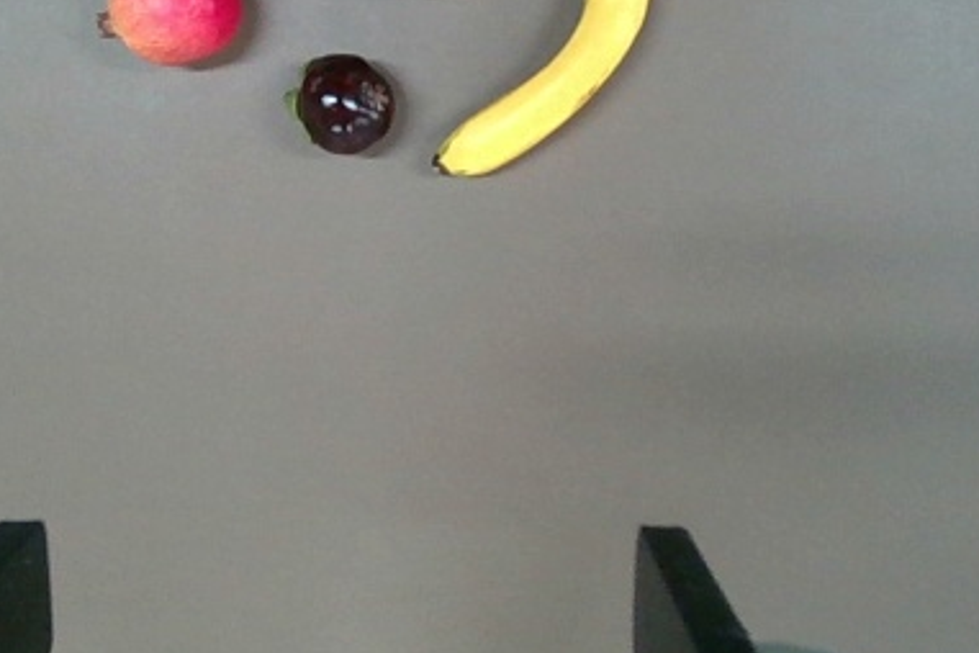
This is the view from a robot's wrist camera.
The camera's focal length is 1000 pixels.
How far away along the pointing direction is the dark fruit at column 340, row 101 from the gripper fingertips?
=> In the gripper's forward direction, the gap from the tips to the dark fruit at column 340, row 101 measures 0.434 m.
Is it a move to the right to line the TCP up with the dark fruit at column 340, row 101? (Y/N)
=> N
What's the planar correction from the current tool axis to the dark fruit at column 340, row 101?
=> To center the dark fruit at column 340, row 101 on the tool axis, the gripper moves 0.028 m left and 0.083 m up.
